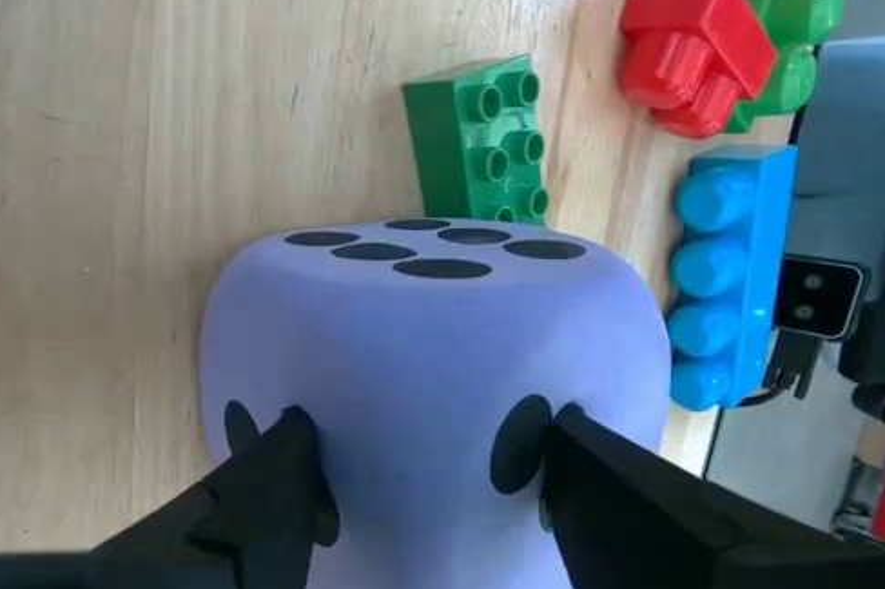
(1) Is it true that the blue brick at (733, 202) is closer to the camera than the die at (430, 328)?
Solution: no
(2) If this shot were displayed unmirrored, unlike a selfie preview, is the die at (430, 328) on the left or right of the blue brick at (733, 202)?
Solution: left
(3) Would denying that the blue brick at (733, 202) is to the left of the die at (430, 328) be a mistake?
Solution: no
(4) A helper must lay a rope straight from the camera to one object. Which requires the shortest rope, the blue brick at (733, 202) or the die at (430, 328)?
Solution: the die
